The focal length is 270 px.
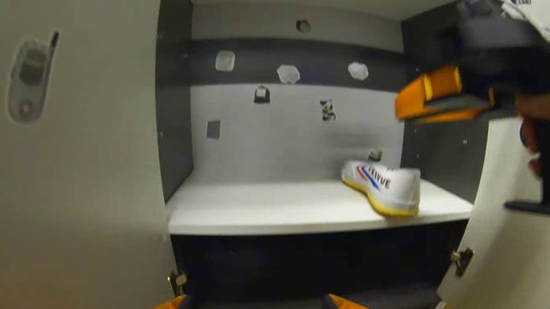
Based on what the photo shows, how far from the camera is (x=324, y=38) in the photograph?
0.513 meters

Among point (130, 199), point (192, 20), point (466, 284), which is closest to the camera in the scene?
point (130, 199)

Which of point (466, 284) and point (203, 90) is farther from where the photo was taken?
point (203, 90)

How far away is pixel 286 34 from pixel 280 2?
88mm

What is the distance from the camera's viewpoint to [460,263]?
0.310 meters

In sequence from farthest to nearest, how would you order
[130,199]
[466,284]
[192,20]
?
1. [192,20]
2. [466,284]
3. [130,199]

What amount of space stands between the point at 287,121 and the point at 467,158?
370 mm

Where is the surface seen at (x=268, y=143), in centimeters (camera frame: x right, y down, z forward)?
(-1.5, -2.7, 57.1)

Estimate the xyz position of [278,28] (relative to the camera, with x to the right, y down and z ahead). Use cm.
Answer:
(1.2, -30.7, 49.9)

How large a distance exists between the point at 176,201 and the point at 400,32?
646 millimetres

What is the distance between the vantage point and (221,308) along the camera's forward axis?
1.147 ft

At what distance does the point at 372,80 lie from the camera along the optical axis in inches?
21.54

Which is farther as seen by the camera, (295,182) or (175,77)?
(295,182)

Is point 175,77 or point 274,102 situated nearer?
point 175,77

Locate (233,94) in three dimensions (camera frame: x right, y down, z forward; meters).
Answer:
(-0.085, -0.146, 0.532)

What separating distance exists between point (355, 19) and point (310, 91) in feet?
0.767

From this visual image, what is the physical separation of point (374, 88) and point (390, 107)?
2.49 inches

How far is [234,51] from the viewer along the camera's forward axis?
1.660 ft

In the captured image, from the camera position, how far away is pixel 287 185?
0.476 m

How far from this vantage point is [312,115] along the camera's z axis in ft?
1.838

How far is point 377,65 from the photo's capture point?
53.8 cm

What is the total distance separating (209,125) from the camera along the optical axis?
0.547 metres

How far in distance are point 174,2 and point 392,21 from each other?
48.1 centimetres
